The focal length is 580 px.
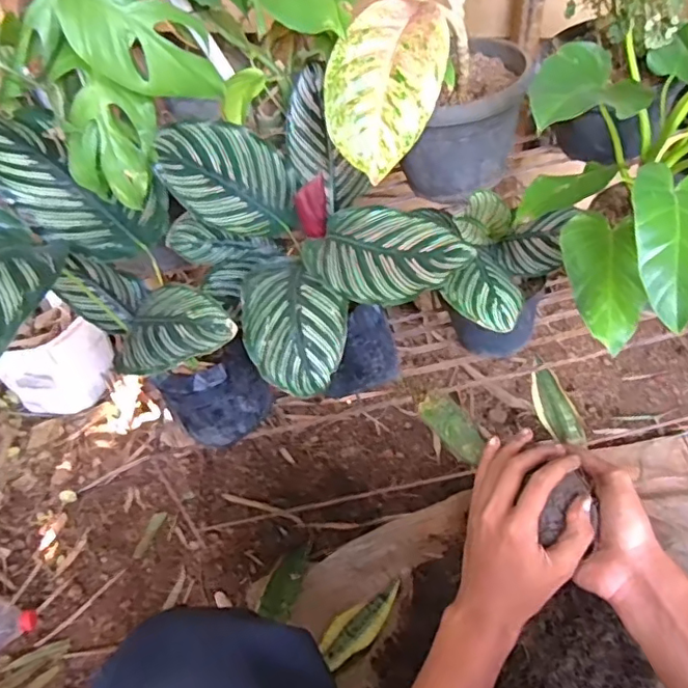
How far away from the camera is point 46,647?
3.389 feet

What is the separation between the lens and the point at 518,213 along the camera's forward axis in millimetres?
798

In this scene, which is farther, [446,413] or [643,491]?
[643,491]

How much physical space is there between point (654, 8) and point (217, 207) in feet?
2.094

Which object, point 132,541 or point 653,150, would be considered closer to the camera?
point 653,150

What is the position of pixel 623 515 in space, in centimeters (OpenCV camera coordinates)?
(21.5, 13.1, 43.6)

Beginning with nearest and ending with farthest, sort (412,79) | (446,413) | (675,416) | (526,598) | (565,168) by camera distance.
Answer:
(526,598), (446,413), (412,79), (565,168), (675,416)

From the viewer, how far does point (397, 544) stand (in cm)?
101.0

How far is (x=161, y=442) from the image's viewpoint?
4.408ft

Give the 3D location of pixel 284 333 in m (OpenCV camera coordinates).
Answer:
(-0.068, -0.013, 0.702)

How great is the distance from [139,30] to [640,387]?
1.143m

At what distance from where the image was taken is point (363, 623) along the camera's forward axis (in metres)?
0.913

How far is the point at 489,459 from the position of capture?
484 millimetres

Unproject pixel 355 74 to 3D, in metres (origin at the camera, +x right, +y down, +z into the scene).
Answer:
(0.015, -0.307, 0.663)

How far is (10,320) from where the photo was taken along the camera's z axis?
54.0 centimetres

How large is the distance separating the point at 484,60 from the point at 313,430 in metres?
0.786

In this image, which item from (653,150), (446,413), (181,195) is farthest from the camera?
(653,150)

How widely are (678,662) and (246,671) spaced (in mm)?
294

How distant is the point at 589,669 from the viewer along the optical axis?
31.31 inches

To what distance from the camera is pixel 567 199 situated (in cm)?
78.9

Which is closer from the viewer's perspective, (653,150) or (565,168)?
(653,150)

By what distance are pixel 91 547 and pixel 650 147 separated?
1.215 m

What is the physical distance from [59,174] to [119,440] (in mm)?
835
